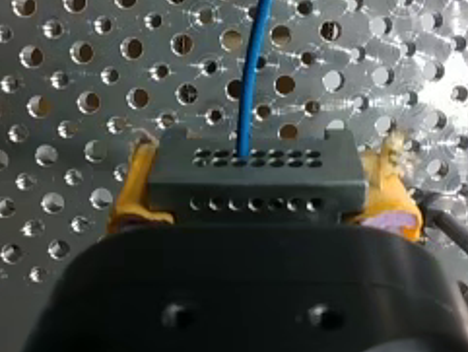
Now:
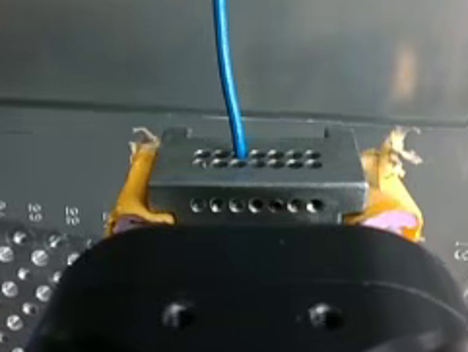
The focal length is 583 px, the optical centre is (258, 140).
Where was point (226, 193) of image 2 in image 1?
moved
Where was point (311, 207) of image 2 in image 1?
moved
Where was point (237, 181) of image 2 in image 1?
moved
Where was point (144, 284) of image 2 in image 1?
on the gripper
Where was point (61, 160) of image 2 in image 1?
out of view
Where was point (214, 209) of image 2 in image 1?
moved
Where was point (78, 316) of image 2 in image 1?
on the gripper
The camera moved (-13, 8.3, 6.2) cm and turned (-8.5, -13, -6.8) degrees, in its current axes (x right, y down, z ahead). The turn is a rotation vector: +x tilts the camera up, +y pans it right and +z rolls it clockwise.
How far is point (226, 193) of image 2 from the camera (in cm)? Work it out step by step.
Match in image 1: it moved, so can't triangulate
Estimated depth ≈ 11.3 cm
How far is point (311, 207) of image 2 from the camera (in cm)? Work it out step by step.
Match in image 1: it moved, so can't triangulate
Estimated depth ≈ 11.5 cm
